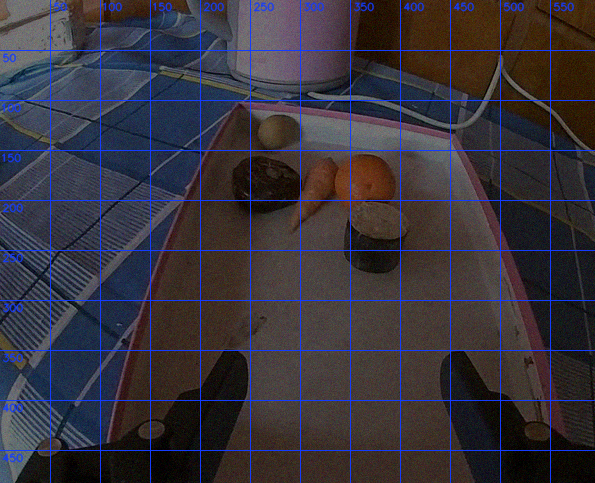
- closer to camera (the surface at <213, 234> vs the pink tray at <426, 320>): The pink tray at <426, 320>.
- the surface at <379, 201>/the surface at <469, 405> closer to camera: The surface at <469, 405>.
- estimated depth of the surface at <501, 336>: 18.2 cm.
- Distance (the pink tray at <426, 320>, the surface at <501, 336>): 4.7 cm.
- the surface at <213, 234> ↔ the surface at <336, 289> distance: 8.0 cm.
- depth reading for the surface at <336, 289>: 19.9 cm.
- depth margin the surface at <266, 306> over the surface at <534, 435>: 12.7 cm.
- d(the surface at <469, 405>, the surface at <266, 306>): 12.3 cm.
